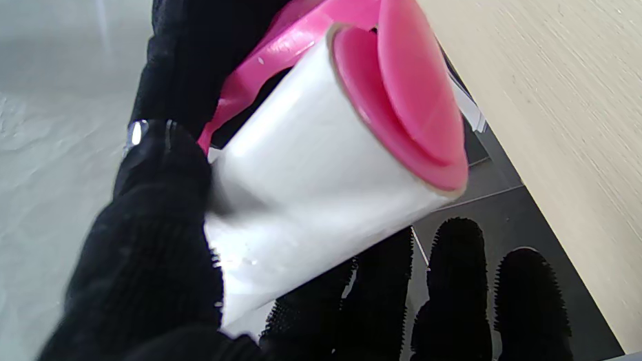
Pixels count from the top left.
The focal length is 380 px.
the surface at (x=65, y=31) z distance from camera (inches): 35.0
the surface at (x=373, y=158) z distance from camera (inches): 3.0
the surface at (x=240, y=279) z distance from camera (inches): 4.2
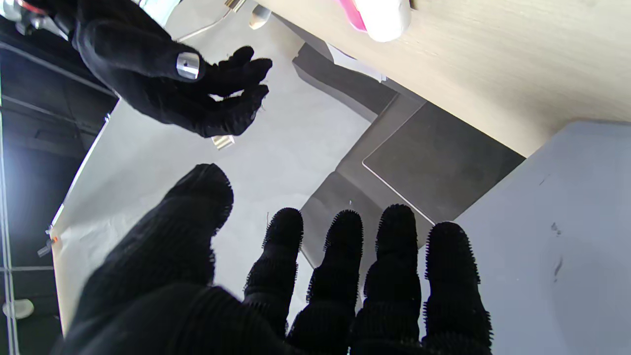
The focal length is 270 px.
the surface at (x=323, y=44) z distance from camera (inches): 27.9
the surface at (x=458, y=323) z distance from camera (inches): 3.5
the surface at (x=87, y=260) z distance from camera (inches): 35.4
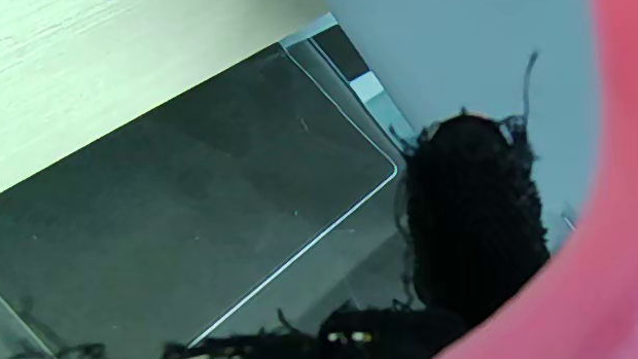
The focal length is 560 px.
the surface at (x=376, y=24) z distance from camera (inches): 13.4
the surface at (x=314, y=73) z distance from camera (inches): 23.4
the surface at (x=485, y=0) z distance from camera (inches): 12.5
